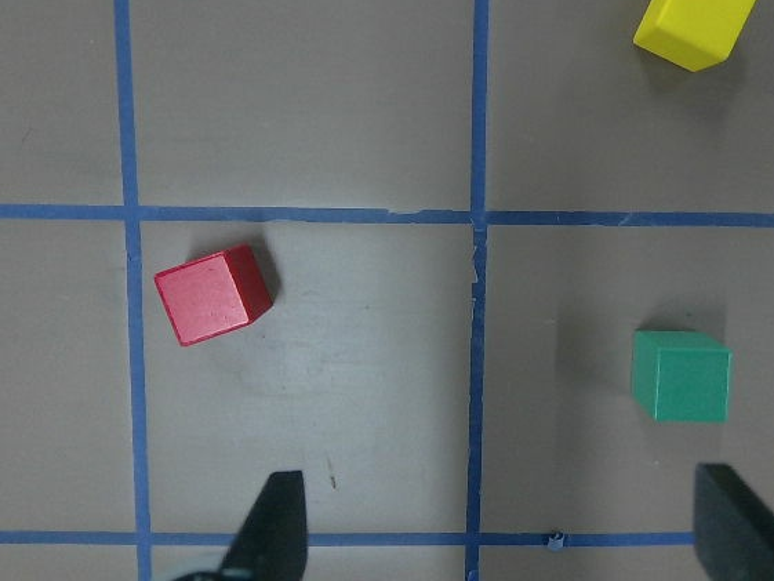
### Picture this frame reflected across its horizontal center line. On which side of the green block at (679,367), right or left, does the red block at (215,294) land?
left

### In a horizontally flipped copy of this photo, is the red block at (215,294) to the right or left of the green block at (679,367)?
right

